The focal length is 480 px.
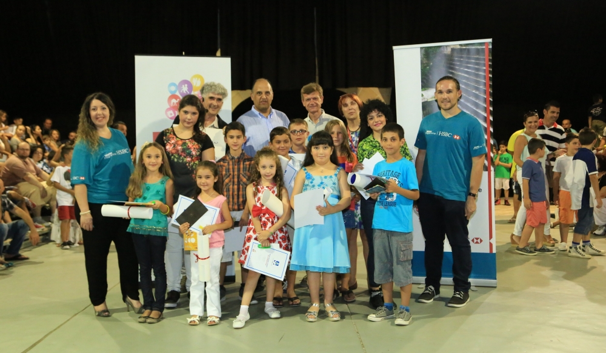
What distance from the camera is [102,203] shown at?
359cm

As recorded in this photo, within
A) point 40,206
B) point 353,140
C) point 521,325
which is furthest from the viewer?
point 40,206

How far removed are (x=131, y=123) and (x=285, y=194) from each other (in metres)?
8.36

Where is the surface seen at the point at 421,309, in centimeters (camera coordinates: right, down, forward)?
(91, 102, 370)

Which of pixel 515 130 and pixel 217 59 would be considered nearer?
pixel 217 59

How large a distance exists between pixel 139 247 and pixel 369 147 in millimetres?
1902

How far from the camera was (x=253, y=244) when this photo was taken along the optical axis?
139 inches

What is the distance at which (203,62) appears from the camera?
4.68m

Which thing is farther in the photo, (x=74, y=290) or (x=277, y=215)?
(x=74, y=290)

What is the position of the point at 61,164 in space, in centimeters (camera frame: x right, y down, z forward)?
(-339, -16, 677)

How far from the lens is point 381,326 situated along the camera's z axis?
334 centimetres

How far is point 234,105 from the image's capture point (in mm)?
9719

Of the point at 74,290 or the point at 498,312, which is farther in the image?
the point at 74,290

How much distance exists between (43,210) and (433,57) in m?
7.94

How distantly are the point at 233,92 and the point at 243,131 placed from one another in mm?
5766

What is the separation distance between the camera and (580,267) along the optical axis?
4.92 metres

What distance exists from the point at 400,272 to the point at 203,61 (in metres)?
2.76

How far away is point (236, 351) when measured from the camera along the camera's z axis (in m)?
2.93

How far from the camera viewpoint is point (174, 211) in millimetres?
3525

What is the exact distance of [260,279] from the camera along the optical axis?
4.58 m

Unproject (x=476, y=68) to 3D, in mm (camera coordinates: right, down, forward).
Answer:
(1509, -941, 4199)

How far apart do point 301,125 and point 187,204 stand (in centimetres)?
116

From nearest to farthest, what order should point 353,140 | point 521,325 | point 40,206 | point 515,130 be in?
1. point 521,325
2. point 353,140
3. point 40,206
4. point 515,130
